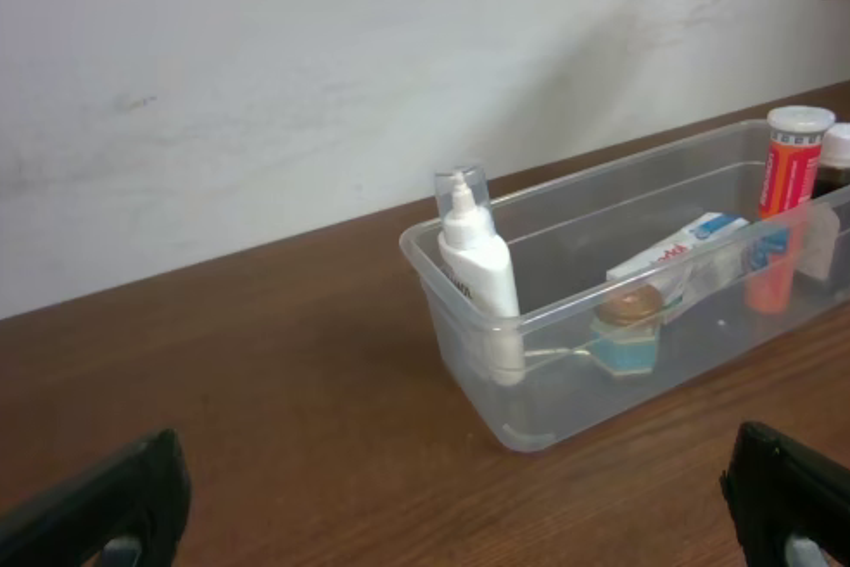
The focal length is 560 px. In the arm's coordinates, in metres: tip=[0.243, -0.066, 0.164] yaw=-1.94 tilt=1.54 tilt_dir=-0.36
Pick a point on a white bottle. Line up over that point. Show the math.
White bottle: at (474, 249)
Spot straight below the gripper: below the image
Gap right in the image ≈ -0.003 m
Gap up in the image ≈ 0.215 m
Image right, in the arm's axes = (cos(yaw), sin(yaw)) = (cos(-1.94), sin(-1.94)) = (-0.361, -0.933)
Image up, in the arm's axes = (-sin(yaw), cos(yaw)) = (0.933, -0.361)
Move = gap right × image right + gap up × image up = -0.003 × (-0.361, -0.933) + 0.215 × (0.933, -0.361) = (0.202, -0.075) m
New position = tip + move = (0.243, -0.066) + (0.202, -0.075) = (0.445, -0.141) m
Length of the move = √(0.202² + (-0.075)²) = 0.215 m
Lined up already (within 0.02 m)? 0.215 ≥ 0.02, so no
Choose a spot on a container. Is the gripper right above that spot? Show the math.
Container: at (589, 218)
Spot straight below the gripper: below the image
Gap right in the image ≈ 0.080 m
Gap up in the image ≈ 0.311 m
Image right, in the arm's axes = (cos(yaw), sin(yaw)) = (cos(-1.94), sin(-1.94)) = (-0.361, -0.933)
Image up, in the arm's axes = (-sin(yaw), cos(yaw)) = (0.933, -0.361)
Move = gap right × image right + gap up × image up = 0.080 × (-0.361, -0.933) + 0.311 × (0.933, -0.361) = (0.261, -0.187) m
New position = tip + move = (0.243, -0.066) + (0.261, -0.187) = (0.504, -0.253) m
Length of the move = √(0.261² + (-0.187)²) = 0.321 m
Lined up (within 0.02 m)? 0.321 ≥ 0.02, so no
